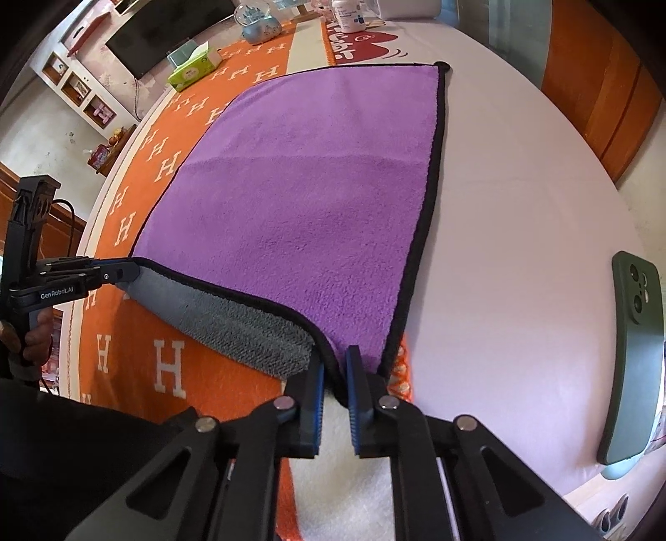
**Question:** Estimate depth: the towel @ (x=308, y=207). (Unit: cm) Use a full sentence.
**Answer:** From where the picture was taken, the towel @ (x=308, y=207) is about 17.3 cm away.

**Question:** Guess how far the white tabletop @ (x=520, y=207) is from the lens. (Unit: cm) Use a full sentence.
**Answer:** The white tabletop @ (x=520, y=207) sits 13.6 cm from the camera.

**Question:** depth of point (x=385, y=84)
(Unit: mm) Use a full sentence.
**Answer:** From the lens, point (x=385, y=84) is about 203 mm away.

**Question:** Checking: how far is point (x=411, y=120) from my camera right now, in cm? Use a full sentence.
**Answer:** The z-distance from the camera to point (x=411, y=120) is 17.8 cm.

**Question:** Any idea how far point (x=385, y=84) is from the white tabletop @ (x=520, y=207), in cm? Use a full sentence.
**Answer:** The Euclidean distance from point (x=385, y=84) to the white tabletop @ (x=520, y=207) measures 18.8 cm.

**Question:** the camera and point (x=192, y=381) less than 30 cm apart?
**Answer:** Yes

